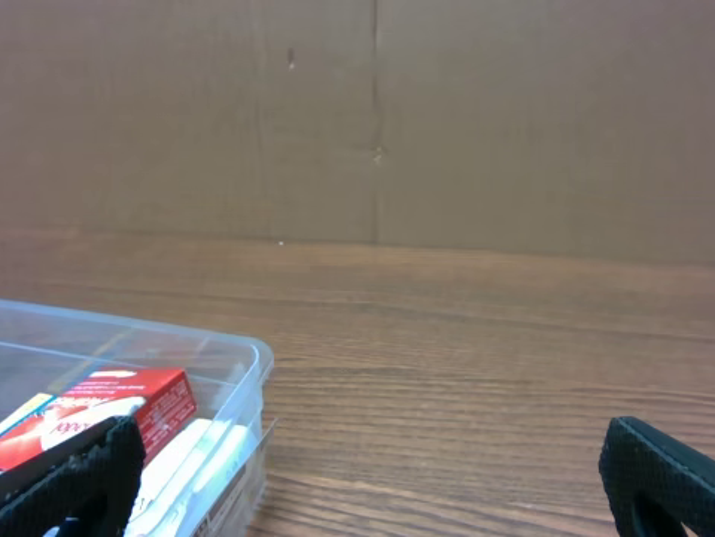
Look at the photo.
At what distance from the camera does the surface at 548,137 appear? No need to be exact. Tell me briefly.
I'd estimate 0.55 meters.
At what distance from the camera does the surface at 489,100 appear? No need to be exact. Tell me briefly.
The camera is 0.55 meters from the surface at 489,100.
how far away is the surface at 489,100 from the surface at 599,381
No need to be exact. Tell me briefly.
About 0.33 meters apart.
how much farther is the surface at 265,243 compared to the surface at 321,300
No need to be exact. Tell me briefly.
0.15 meters more distance.
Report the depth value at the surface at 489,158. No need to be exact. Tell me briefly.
Maybe 0.57 meters.
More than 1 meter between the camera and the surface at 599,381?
no
